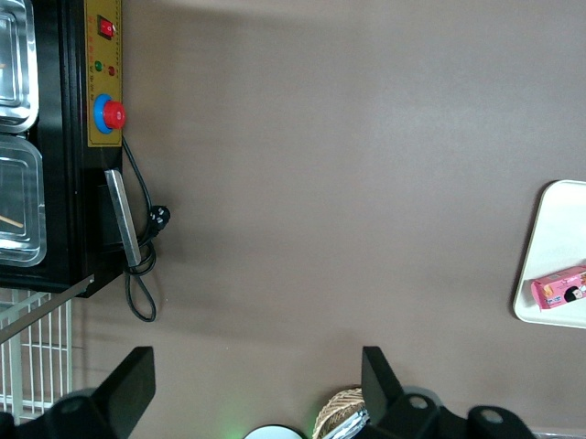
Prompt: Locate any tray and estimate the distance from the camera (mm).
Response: [558, 238], 592 mm

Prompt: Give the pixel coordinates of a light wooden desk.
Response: not found

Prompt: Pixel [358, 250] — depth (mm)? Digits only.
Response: 616

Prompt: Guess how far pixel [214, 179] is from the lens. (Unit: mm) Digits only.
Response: 599

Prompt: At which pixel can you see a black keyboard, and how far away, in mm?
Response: can't see any black keyboard

